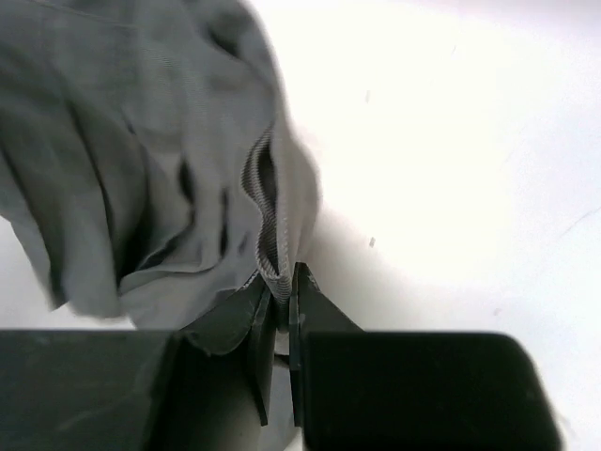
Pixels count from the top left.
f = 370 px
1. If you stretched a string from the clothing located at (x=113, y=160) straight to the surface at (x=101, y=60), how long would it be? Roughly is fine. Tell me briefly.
approx 65mm
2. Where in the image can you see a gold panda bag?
I don't see a gold panda bag.
